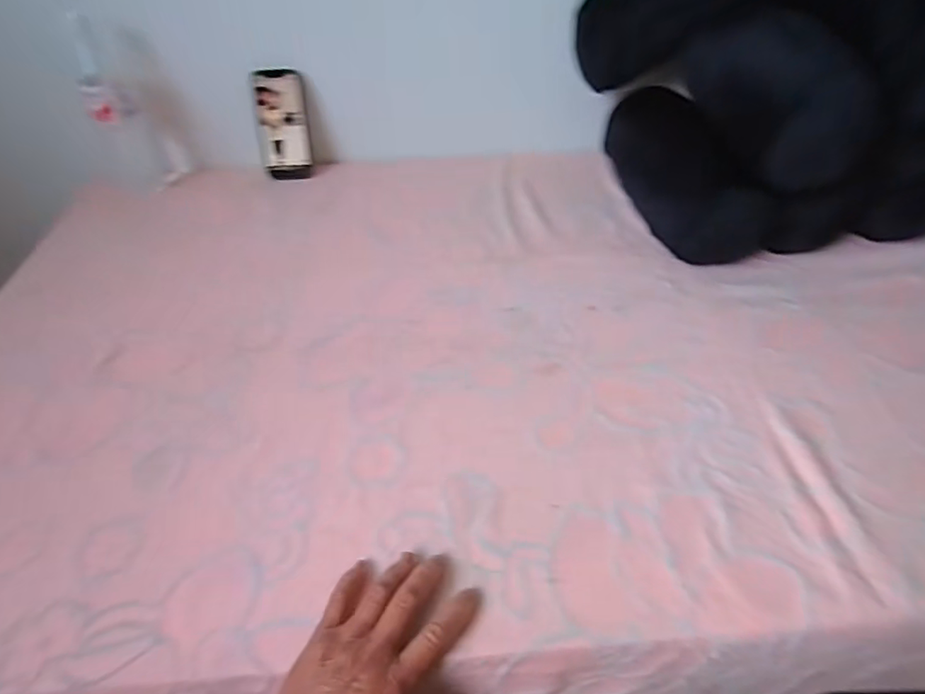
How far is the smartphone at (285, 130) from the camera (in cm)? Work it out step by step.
Edge pixels: (275, 68), (289, 179)
Actual size across the view ≈ 17.5 cm
Size in the image = sqrt((289 - 275)^2 + (179 - 68)^2) = 112 px
Focal length ≈ 530 px
Distance from the camera = focal length * actual size / size in the image = 530 * 17.5 / 112 = 82.8 cm
